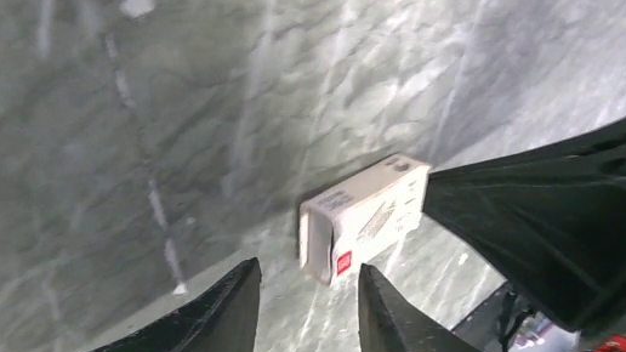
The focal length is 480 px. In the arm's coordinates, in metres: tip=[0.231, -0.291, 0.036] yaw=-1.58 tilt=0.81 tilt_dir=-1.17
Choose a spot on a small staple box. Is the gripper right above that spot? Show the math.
Small staple box: pixel (362, 215)
Going straight down, the gripper lands at: (258, 236)
Offset right in the image: about 0.033 m
Offset up in the image: about 0.002 m
Image right, in the arm's axes = (cos(yaw), sin(yaw)) = (cos(-1.58), sin(-1.58)) = (-0.009, -1.000)
Image up, in the arm's axes = (-sin(yaw), cos(yaw)) = (1.000, -0.009)
Move = offset right * image right + offset up * image up = 0.033 * (-0.009, -1.000) + 0.002 * (1.000, -0.009) = (0.002, -0.033) m
Goal = tip + move = (0.231, -0.291) + (0.002, -0.033) = (0.233, -0.324) m
Distance to move = sqrt(0.002^2 + (-0.033)^2) = 0.033 m
Lined up (within 0.02 m)? 0.033 >= 0.02, so no
